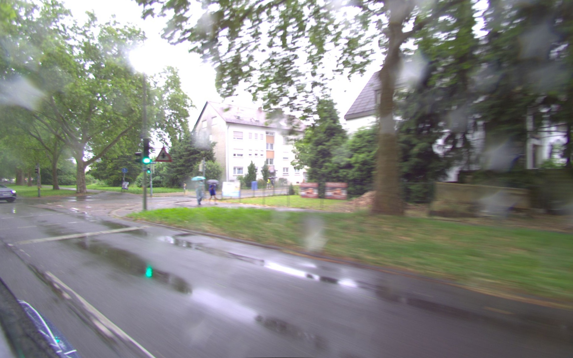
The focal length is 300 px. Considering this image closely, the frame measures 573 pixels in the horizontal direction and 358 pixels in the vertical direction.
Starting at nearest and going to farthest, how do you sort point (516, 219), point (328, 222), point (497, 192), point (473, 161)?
point (328, 222), point (516, 219), point (497, 192), point (473, 161)

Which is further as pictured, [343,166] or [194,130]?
[194,130]

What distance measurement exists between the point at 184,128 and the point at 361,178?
75.2ft

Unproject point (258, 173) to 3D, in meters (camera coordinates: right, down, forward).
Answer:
(-4.03, -0.81, 50.74)

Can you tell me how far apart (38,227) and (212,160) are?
33.1 m

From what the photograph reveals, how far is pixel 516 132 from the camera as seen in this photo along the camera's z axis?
13.4 meters

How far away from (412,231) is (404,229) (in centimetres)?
20

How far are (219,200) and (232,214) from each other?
518 inches

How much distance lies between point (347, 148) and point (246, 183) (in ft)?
79.6

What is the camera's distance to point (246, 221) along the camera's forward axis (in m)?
9.50

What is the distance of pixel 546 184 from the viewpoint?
13.1 meters

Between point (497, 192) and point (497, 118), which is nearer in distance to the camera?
point (497, 192)

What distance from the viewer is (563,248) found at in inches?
200

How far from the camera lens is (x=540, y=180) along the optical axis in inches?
528

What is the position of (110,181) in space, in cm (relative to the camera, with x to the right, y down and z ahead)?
(-3687, 69, 6401)

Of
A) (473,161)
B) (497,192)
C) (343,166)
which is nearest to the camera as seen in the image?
(497,192)

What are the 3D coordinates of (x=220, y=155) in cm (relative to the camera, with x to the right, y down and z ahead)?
(-980, -352, 4782)

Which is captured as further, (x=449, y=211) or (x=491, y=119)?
(x=491, y=119)

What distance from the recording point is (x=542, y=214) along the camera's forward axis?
13.0 meters

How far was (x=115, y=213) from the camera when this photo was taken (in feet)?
49.5

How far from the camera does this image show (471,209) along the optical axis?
12.7 metres

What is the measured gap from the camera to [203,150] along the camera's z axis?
141ft

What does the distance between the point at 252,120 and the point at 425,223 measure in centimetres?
4611
